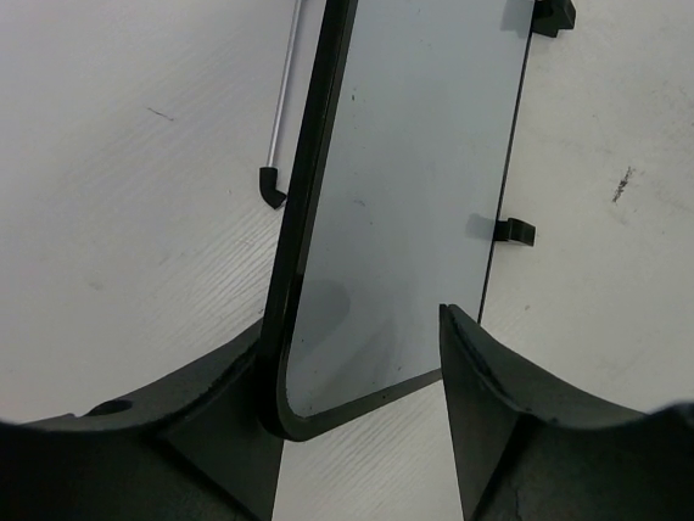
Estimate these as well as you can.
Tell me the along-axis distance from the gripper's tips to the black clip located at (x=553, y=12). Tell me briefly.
About 22.4 centimeters along the axis.
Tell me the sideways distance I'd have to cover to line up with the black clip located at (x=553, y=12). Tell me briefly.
10.4 centimeters to the right, approximately.
